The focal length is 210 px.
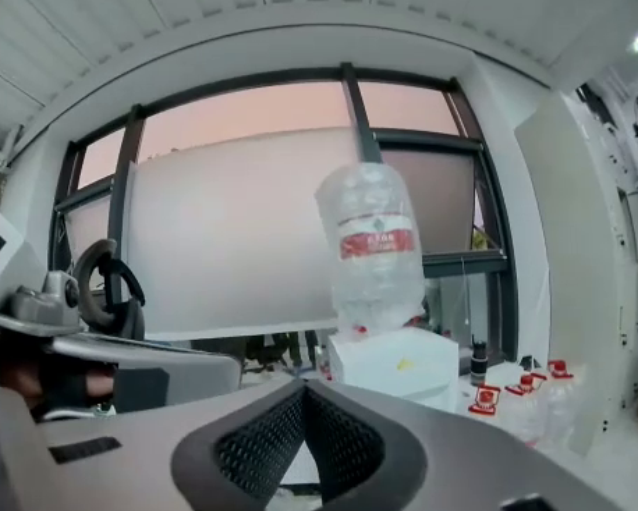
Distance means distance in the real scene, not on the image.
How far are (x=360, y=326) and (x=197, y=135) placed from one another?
162.5 centimetres

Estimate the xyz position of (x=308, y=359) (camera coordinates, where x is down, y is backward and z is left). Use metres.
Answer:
(0.673, -1.256, 0.065)

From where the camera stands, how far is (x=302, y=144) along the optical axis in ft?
4.179

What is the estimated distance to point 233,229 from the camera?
1.180 metres

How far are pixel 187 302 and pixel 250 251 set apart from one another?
504mm

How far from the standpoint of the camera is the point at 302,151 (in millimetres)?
1266

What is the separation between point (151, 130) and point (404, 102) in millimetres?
1994

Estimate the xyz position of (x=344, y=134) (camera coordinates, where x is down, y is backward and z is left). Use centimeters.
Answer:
(-79.2, -129.6, -17.1)

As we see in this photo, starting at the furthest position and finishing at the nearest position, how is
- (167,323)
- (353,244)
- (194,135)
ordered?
(194,135)
(167,323)
(353,244)

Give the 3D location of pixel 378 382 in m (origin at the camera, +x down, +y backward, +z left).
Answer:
(0.280, -0.413, -0.136)

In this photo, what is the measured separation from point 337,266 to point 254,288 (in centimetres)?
72.8

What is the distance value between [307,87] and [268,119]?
1.383ft

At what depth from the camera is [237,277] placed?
1145mm

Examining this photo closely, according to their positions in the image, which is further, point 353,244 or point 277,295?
point 277,295

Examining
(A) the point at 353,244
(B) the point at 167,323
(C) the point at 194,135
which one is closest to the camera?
(A) the point at 353,244

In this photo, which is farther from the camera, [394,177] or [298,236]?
[298,236]

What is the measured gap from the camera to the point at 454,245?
131.6 cm

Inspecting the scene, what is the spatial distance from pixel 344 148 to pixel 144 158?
1486 millimetres

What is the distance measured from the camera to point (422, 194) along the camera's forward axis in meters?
1.309

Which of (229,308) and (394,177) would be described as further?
(229,308)

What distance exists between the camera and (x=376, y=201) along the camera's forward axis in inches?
20.56

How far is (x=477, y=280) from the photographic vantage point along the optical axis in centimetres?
138.1

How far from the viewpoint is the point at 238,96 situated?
53.27 inches
